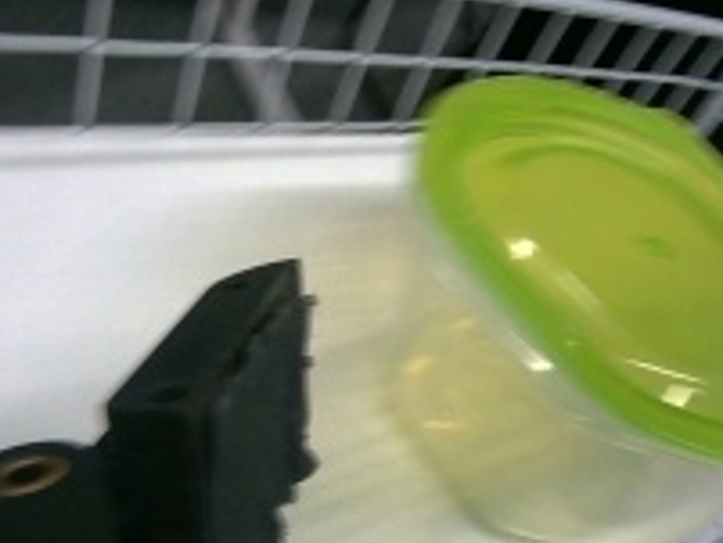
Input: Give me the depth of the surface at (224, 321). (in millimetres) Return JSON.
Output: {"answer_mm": 88}
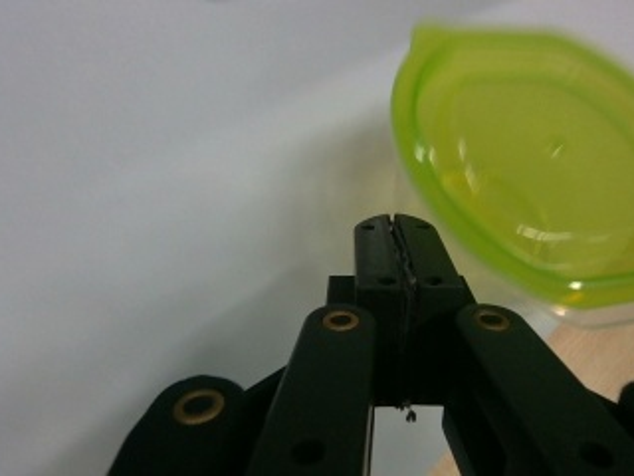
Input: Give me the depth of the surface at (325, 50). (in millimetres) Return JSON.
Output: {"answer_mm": 217}
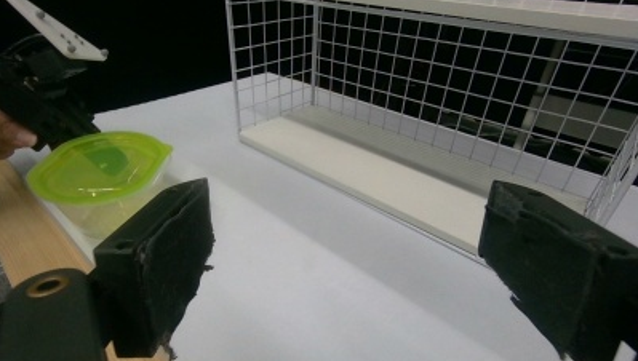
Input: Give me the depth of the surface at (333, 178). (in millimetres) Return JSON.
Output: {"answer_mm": 395}
